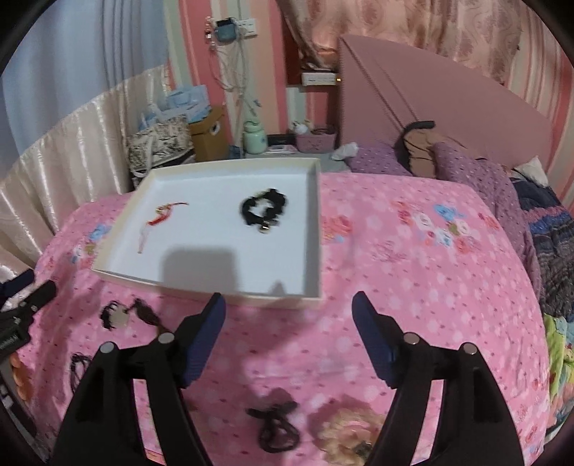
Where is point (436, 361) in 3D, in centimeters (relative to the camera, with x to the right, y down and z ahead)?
(5.7, 4.9, 6.0)

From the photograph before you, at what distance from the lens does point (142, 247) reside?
0.295m

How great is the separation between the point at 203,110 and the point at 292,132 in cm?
45.7

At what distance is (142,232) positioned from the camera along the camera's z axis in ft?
1.032

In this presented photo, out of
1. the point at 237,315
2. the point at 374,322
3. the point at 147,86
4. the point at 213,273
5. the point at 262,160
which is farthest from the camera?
the point at 147,86

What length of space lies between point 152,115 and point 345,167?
0.874m

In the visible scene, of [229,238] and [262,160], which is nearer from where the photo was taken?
[229,238]

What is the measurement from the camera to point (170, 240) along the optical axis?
301 mm

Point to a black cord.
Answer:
[276,427]

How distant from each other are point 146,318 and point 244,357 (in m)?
0.132

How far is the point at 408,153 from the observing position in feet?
2.735

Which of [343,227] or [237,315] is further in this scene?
[343,227]

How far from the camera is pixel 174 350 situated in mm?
68

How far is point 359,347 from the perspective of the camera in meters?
0.197

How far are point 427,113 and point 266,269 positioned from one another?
41.99 inches

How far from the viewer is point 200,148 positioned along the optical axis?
801 mm

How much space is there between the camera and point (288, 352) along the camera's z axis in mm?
202

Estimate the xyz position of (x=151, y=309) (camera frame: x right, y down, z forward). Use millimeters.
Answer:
(-173, 95, 233)
